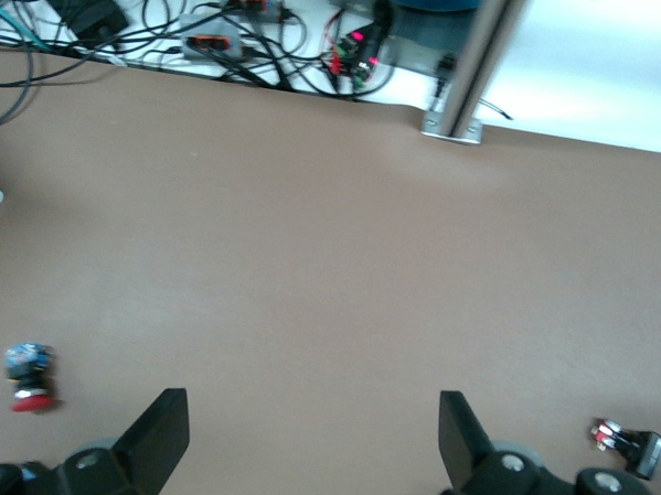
- measured depth of the spot at pixel [156, 377]: 20.8 inches.
- distance from the spot at pixel [467, 89] to the spot at pixel [509, 405]: 15.1 inches.
- camera depth of the spot at pixel [172, 284]: 22.1 inches.
- nearest pick (the spot at pixel [6, 71], the spot at pixel [467, 89]): The spot at pixel [467, 89].
- depth at the spot at pixel [509, 405]: 19.8 inches.
- range to the spot at pixel [654, 423]: 19.2 inches.
